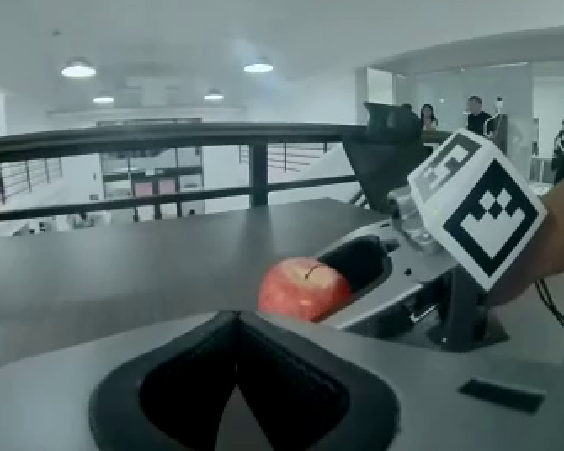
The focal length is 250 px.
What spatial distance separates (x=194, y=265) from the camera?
0.46 m

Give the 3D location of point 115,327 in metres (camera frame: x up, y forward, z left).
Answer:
(-0.139, 0.278, 0.207)

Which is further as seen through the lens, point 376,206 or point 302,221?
point 376,206

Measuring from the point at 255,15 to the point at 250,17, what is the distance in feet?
0.33

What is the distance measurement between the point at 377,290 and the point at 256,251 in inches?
14.82

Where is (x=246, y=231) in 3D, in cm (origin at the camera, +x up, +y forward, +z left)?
(-1.6, 62.9, 8.7)

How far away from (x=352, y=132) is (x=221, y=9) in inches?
166.63

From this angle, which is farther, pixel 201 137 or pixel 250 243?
pixel 201 137

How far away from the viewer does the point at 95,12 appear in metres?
2.54

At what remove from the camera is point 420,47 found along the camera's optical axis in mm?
2926

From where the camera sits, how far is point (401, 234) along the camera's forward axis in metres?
0.21

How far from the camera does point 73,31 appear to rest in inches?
107.38

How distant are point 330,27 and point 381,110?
13.116ft

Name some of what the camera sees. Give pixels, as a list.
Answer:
- apple [302, 288]

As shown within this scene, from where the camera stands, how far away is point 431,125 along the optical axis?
3.85 metres

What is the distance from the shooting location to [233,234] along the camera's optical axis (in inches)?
23.82

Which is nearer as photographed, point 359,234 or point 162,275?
point 359,234

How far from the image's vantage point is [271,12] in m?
3.59
